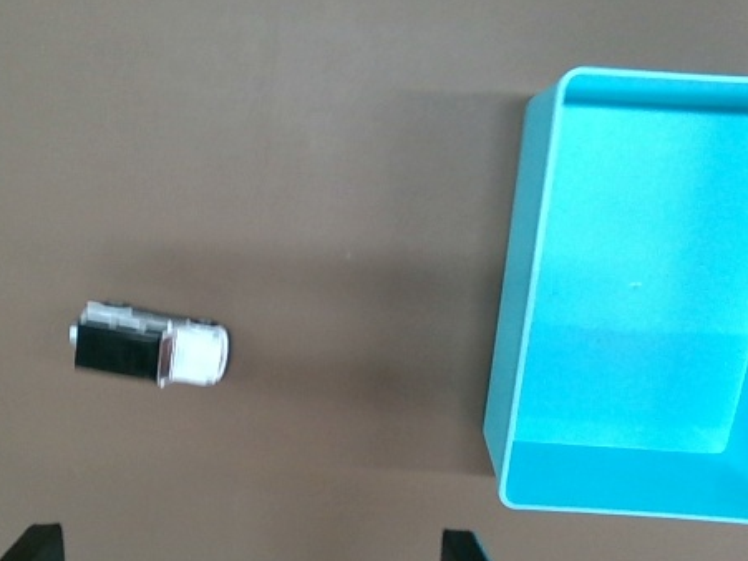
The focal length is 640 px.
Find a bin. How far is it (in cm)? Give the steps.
Position in the image: (514, 327)
Edges: (652, 516), (674, 74)
Size in pixels = sqrt((674 - 652)**2 + (516 - 74)**2) = 443 px
True size ~ 31.7 cm
Distance = focal length * true size / size in pixels = 640 * 31.7 / 443 = 45.8 cm
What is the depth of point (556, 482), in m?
0.517
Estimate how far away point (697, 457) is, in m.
0.568
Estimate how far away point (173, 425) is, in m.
0.598
